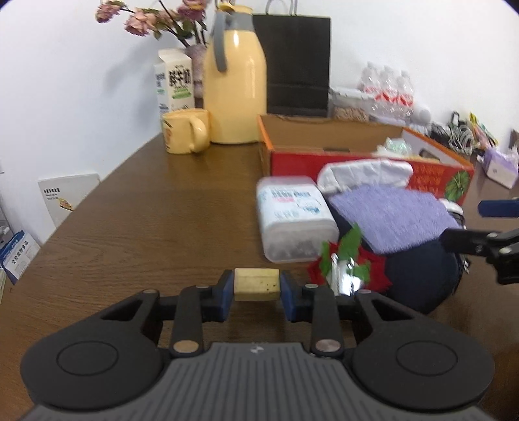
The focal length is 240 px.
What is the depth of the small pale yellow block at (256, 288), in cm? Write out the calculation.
Physical size ~ 1.9 cm
Edge pixels: (256, 268), (256, 301)
Apparent size = 301 - 268 = 33 px
Distance = focal length * physical size / apparent size = 240 * 1.9 / 33 = 13.8 cm
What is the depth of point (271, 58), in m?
0.519
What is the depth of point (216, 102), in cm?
45.0
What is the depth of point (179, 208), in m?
0.287
